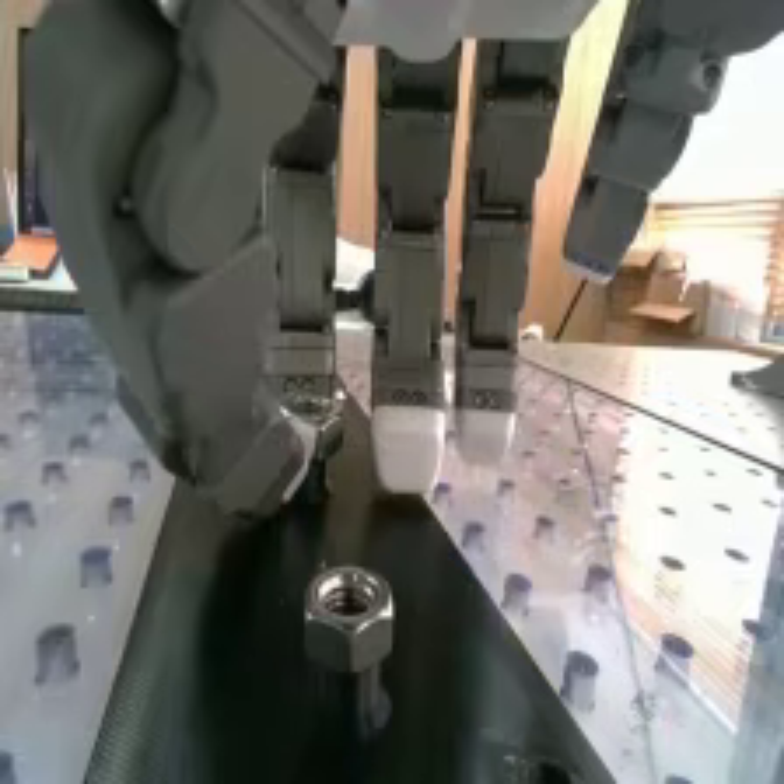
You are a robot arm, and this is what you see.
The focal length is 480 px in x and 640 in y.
Can the hand, opened 0.97 in, get around the larger-looking nut at (348, 610)? Yep
